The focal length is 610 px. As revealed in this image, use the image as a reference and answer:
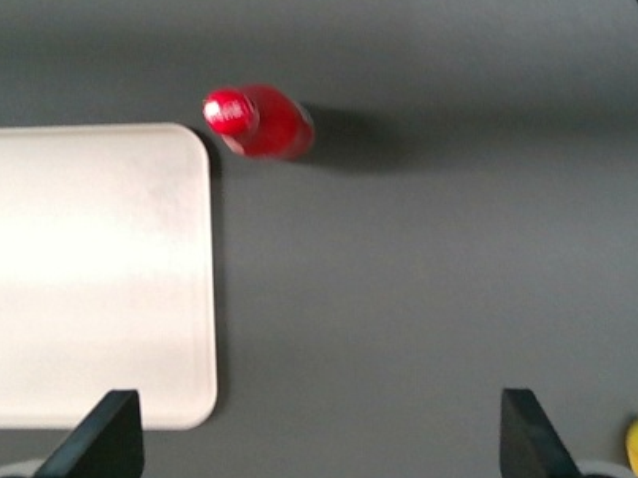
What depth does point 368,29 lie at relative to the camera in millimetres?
503

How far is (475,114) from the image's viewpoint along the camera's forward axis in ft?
1.65

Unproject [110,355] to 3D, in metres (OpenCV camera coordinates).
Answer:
(-0.184, 0.102, 0.559)

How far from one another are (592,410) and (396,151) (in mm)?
280

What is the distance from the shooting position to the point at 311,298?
53.6cm

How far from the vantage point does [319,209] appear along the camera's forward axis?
1.728ft

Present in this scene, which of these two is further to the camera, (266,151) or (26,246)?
(26,246)

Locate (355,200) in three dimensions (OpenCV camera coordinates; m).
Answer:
(0.032, -0.034, 0.522)

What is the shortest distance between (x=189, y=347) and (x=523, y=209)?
313 millimetres

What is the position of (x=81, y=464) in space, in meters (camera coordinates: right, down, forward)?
(-0.044, 0.042, 0.119)

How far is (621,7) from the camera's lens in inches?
18.99

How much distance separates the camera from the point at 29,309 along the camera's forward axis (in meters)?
0.56

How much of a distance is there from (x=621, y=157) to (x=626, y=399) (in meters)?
0.21

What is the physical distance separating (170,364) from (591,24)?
466 mm

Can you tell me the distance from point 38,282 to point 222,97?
11.95 inches

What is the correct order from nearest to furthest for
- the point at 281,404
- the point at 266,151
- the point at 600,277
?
the point at 266,151 < the point at 600,277 < the point at 281,404

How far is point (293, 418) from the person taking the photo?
549 mm

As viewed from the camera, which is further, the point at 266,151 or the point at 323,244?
the point at 323,244

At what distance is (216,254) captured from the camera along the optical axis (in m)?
0.54

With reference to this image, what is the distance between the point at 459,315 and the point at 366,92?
20.7 cm

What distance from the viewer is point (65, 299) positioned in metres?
0.56

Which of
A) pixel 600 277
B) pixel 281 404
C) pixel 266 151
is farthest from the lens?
pixel 281 404

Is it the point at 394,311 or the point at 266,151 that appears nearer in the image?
the point at 266,151
